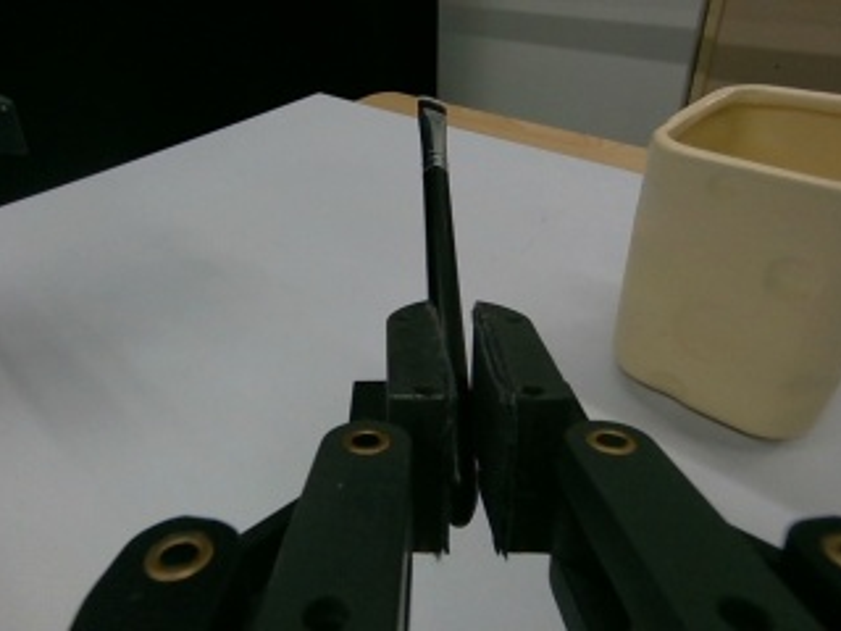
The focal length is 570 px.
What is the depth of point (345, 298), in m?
0.33
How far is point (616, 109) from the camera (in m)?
1.49
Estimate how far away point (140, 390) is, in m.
0.28
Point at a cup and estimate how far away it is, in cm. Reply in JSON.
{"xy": [800, 177], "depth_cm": 16.4}
